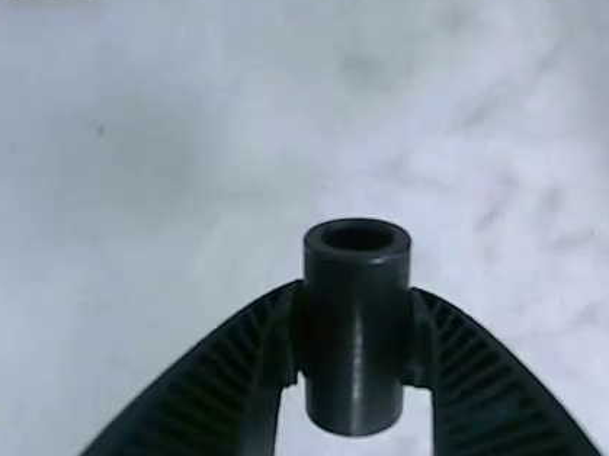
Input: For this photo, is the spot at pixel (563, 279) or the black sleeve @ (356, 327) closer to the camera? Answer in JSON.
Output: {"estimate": "black sleeve @ (356, 327)"}
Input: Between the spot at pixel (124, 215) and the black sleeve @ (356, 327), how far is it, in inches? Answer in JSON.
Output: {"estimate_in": 3.4}
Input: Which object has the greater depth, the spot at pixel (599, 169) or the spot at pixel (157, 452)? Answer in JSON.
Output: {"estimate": "spot at pixel (599, 169)"}
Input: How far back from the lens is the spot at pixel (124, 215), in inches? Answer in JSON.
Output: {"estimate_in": 7.1}
